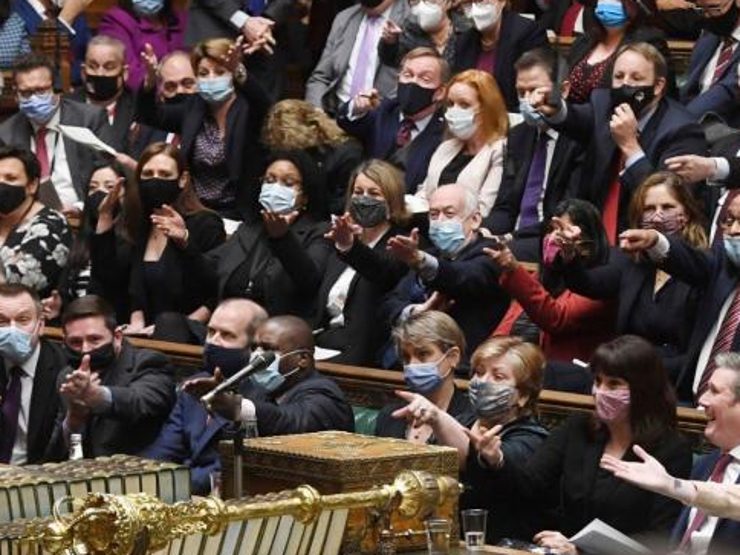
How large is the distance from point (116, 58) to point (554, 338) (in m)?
6.59

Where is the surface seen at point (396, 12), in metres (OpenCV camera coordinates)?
(0.12, -1.14, 23.57)

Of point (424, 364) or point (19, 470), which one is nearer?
point (19, 470)

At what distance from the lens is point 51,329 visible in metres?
17.2

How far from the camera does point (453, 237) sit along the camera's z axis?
1771 centimetres

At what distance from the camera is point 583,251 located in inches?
644

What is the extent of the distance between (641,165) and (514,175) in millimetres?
1296

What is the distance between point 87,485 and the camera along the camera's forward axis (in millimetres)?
11689

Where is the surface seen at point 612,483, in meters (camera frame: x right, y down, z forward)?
(0.61, 0.52, 13.77)

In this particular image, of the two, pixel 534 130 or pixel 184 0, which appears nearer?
pixel 534 130

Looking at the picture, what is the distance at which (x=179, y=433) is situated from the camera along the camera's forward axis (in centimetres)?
1456

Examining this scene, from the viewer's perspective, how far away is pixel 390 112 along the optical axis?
846 inches

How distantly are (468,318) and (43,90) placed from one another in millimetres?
5136

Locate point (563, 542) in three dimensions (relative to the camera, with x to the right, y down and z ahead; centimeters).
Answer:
(47, 64, 1315)

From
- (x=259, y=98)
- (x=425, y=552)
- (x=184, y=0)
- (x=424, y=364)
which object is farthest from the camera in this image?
(x=184, y=0)

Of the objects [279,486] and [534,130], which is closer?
[279,486]

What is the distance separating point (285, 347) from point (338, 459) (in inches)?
126

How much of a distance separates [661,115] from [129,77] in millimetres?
6193

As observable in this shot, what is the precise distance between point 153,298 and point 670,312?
128 inches

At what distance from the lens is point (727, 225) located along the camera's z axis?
15.9m

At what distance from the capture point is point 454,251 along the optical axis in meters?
17.7

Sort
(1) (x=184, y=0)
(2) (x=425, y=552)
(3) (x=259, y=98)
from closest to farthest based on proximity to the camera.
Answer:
(2) (x=425, y=552) → (3) (x=259, y=98) → (1) (x=184, y=0)

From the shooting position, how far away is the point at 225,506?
1130 centimetres
